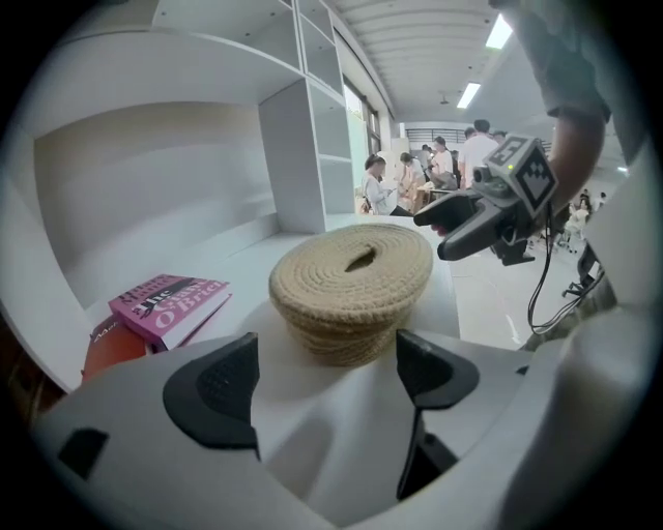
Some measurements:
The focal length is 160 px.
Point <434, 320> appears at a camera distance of 17.6 cm.
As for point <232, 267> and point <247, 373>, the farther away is point <232, 267>.
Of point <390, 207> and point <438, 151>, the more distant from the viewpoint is point <438, 151>.
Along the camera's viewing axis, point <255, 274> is 33.6 cm out.
